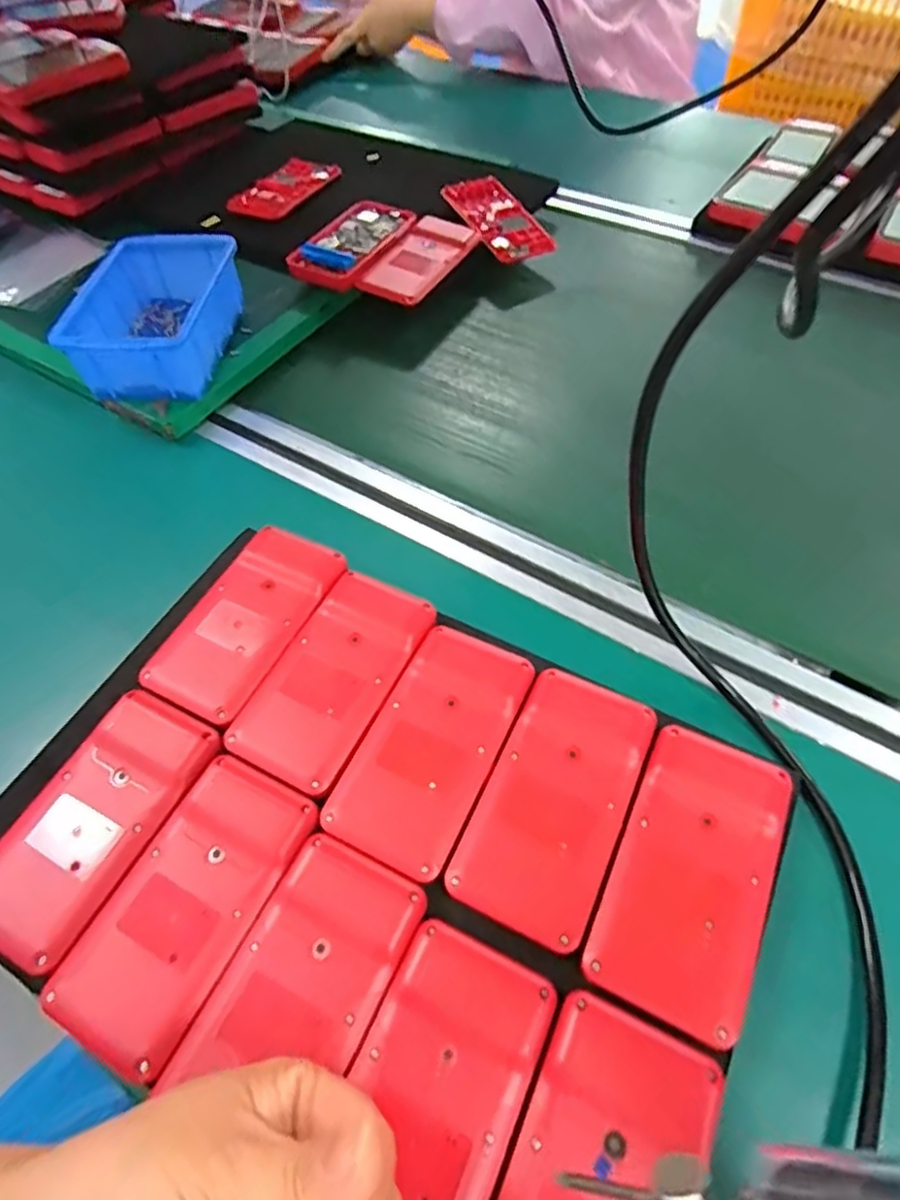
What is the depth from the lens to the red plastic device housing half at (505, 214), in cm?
60.6
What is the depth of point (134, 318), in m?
0.47
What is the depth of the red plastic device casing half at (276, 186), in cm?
65.0
